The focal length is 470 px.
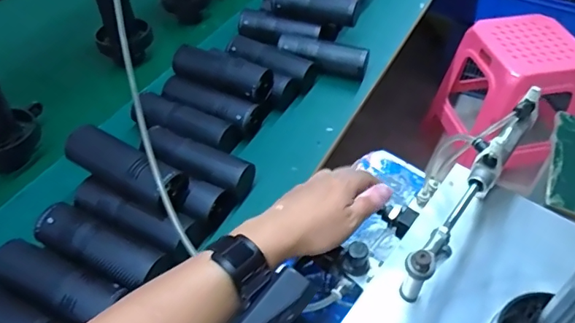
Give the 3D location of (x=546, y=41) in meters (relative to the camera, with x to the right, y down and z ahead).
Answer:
(0.805, -0.372, 1.418)

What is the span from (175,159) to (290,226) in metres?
0.266

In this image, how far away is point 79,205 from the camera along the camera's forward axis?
610mm

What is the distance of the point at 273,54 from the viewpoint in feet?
2.711

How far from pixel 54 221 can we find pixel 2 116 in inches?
7.13

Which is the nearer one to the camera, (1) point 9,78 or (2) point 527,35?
(1) point 9,78

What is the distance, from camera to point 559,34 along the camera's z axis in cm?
144.2

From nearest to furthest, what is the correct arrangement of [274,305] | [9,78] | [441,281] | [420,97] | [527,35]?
[274,305], [441,281], [9,78], [527,35], [420,97]

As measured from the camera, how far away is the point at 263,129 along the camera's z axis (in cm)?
78.5

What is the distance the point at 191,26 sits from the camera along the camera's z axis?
985mm

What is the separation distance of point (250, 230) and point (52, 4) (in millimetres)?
984

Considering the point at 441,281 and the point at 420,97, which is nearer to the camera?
the point at 441,281

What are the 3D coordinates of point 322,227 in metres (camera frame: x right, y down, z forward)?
(0.033, 0.061, 0.446)

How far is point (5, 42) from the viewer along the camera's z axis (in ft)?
3.664

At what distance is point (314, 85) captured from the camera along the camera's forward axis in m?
0.828

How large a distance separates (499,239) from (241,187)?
12.73 inches

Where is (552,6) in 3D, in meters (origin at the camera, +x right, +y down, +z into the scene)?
(0.949, -0.556, 1.623)

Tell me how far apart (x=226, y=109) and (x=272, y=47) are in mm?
180

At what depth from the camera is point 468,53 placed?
1.516 m

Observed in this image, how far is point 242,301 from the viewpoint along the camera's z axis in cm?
40.5

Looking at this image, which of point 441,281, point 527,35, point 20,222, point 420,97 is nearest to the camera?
point 441,281

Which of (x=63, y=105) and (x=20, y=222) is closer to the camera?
(x=20, y=222)

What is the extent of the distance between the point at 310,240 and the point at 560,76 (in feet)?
4.085
